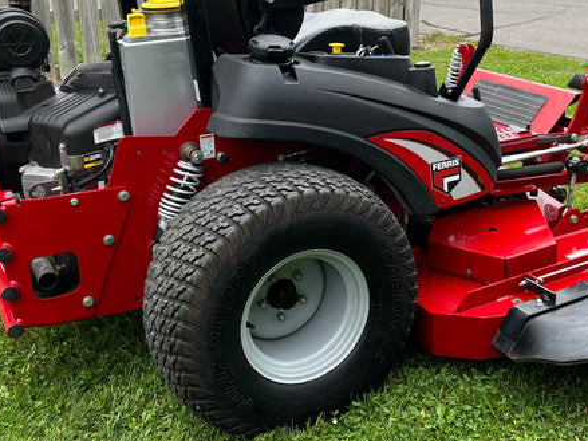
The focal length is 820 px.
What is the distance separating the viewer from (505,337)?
115 inches

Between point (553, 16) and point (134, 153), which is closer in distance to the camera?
point (134, 153)

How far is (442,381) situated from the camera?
3062 mm

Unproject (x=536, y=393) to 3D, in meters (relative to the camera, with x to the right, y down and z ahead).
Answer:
(0.89, 0.63, 2.98)

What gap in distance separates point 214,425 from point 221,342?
325mm

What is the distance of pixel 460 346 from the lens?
3.05 m

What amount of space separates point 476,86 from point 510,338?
161cm

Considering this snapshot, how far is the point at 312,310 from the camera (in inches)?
115

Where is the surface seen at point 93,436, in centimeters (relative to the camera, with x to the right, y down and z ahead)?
(-66, 72, 287)

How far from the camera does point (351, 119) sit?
9.04 ft

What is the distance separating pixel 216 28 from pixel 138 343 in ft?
4.21

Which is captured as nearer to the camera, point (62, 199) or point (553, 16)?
point (62, 199)

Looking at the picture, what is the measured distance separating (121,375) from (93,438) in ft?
1.14

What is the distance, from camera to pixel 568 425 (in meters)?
2.81

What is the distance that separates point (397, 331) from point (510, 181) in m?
0.96

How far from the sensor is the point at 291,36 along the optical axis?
3.09 m

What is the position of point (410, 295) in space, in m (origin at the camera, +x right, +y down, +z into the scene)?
(0.41, 0.26, 2.85)

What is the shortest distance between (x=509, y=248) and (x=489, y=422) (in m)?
0.72

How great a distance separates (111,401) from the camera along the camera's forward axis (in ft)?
9.95

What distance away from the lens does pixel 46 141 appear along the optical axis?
3024 millimetres

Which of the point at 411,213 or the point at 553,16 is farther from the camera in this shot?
the point at 553,16
